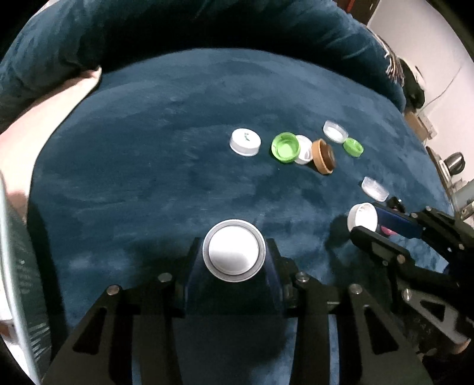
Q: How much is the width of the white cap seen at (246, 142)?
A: around 2.9 cm
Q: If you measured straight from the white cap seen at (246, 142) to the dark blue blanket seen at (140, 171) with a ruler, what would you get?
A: around 10.5 cm
